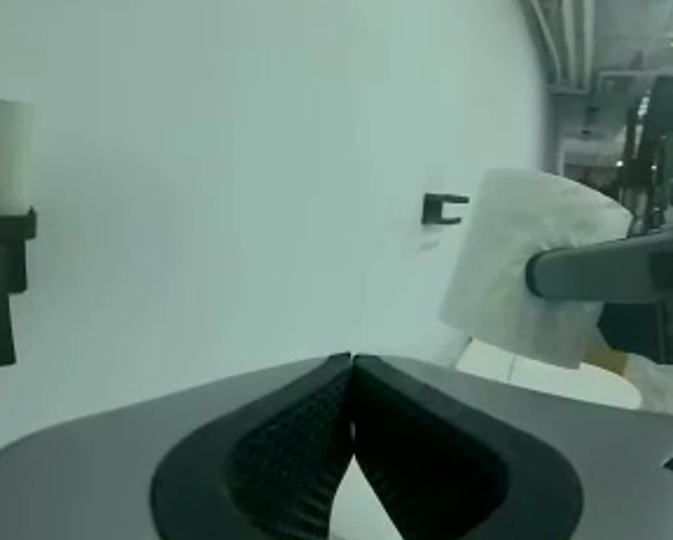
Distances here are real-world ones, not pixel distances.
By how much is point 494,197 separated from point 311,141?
1.613 feet

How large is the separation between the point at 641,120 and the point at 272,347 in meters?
6.145

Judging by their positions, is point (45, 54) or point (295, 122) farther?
point (295, 122)

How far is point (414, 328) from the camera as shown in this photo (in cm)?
125.5

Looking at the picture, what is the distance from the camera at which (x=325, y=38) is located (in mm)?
575

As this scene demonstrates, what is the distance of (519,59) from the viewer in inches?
81.52

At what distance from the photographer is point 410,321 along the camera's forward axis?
121.0cm

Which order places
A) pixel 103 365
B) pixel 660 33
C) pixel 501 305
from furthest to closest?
pixel 660 33, pixel 103 365, pixel 501 305

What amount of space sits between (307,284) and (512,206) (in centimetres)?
55.5

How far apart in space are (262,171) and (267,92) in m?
0.130

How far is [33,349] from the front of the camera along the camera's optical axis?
1.112 feet

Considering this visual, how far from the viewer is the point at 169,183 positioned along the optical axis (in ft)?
1.397

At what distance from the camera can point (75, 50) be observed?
28.0 cm

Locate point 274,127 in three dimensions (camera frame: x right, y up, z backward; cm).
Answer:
(-10.4, 23.1, -54.1)

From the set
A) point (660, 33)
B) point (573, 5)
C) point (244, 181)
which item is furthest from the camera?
point (660, 33)

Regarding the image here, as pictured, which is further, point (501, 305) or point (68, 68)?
point (68, 68)

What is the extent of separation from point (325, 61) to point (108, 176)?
1.466ft

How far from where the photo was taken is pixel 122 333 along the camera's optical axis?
42.9 centimetres

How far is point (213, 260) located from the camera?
0.520 metres

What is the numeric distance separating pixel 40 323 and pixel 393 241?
82.2 cm

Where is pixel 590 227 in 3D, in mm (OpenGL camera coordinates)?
(147, 19, -177)

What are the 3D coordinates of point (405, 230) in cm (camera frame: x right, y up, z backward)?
(20.4, 11.5, -102.9)

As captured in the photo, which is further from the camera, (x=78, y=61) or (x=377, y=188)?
(x=377, y=188)
